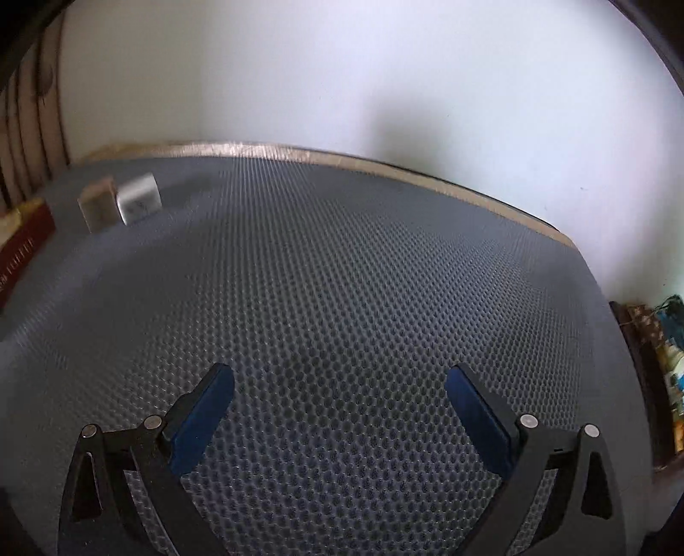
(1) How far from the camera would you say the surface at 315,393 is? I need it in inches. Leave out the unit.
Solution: 6.4
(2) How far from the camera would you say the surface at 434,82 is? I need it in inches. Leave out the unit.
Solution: 13.3
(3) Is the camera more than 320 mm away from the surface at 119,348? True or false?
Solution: false
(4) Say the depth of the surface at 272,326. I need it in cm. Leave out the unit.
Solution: 19.5
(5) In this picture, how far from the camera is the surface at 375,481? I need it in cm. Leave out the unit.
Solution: 12.5
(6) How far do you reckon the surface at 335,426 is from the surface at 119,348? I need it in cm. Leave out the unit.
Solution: 17.8
